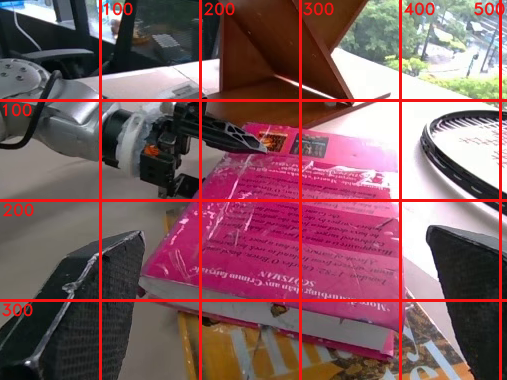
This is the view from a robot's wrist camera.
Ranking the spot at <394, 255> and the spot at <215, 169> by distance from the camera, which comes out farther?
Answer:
The spot at <215, 169> is farther.
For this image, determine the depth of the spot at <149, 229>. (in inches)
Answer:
Around 13.4 inches.
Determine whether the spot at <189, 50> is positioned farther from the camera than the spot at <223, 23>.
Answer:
Yes
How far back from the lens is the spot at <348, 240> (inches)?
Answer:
Roughly 10.3 inches from the viewpoint.
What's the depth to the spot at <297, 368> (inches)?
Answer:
Maybe 8.4 inches.
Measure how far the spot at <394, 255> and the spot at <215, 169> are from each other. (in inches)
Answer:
They're about 6.3 inches apart.
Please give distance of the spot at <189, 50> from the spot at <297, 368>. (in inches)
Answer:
I'd say 36.7 inches.
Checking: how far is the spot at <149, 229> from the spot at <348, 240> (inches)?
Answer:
Roughly 6.8 inches in a straight line.
